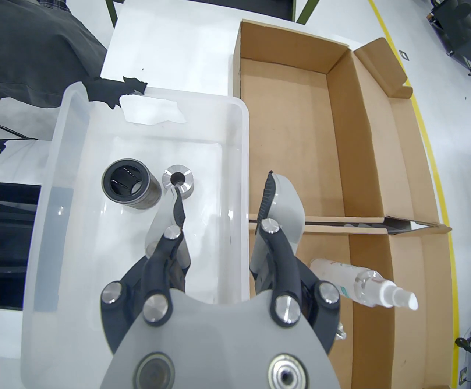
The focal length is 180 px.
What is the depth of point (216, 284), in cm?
24.8
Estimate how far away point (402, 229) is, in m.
0.227
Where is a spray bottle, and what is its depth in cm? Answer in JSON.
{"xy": [354, 281], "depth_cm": 18.9}
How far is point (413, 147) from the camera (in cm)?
37.4
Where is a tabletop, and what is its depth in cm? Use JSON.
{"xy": [165, 55], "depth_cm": 31.2}
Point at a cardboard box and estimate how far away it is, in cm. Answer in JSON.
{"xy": [294, 147], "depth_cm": 31.2}
